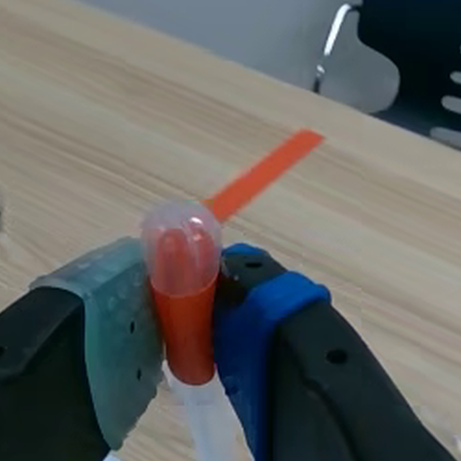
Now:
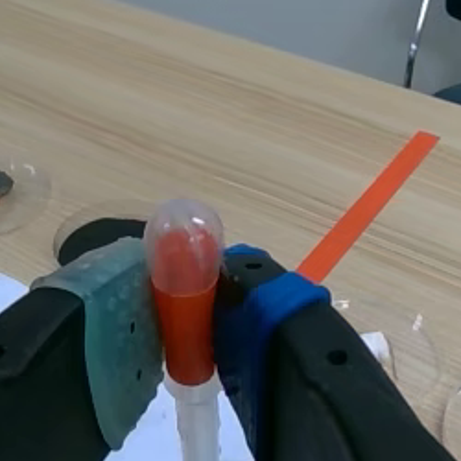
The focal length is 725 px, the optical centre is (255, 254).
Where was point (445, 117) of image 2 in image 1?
[334, 118]
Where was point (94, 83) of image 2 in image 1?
out of view
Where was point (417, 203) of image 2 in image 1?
[289, 201]
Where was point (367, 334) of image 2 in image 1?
hidden
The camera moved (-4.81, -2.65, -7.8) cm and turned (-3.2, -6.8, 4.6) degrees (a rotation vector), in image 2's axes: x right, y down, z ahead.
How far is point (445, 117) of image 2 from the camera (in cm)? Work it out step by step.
In image 1: (334, 118)
Lens distortion: small
Without the rotation = (334, 118) rotated by (3.2, 6.8, -4.6) degrees = (411, 63)
Disparity in y = 63 − 117 = -54 px
Pixels from centre = 63 − 254 = -191 px
Depth = (focal length × move down − pixels from centre × move ahead) / disparity = (725 × (-2.65) − (-191) × (-7.8)) / (-54) = (-1921.25 − 1489.8) / (-54) = -3411.05 / (-54) = 63.2 cm
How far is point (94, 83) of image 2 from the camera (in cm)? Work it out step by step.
In image 1: out of view, so can't triangulate
Depth ≈ 66.2 cm
